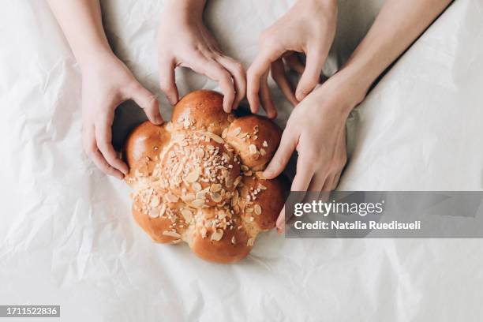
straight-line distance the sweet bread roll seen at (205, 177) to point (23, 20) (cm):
31.9
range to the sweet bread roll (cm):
78.4
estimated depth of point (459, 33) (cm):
78.5
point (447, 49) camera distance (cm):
78.7
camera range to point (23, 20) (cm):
89.9
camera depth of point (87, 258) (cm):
82.4
